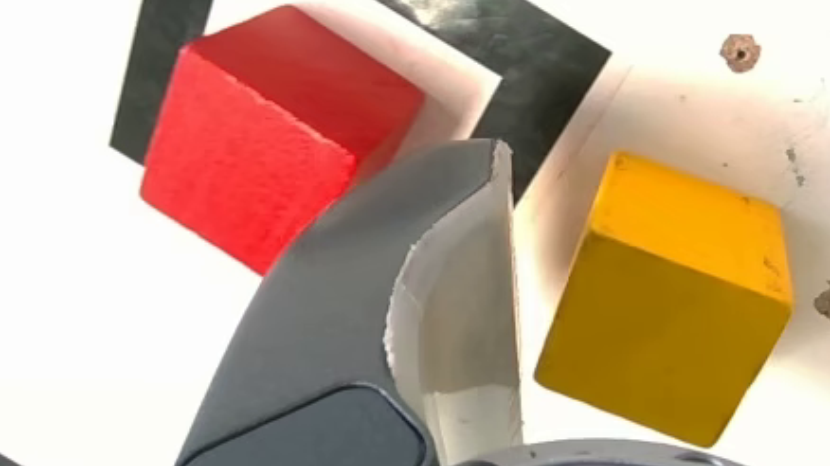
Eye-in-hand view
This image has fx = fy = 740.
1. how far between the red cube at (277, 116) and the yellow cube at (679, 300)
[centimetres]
Approximately 8.3 cm.
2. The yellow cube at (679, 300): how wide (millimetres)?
Approximately 39 mm.
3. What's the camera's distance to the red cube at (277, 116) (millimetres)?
Approximately 141 mm.
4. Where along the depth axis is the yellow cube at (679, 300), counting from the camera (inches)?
Approximately 5.3 in.
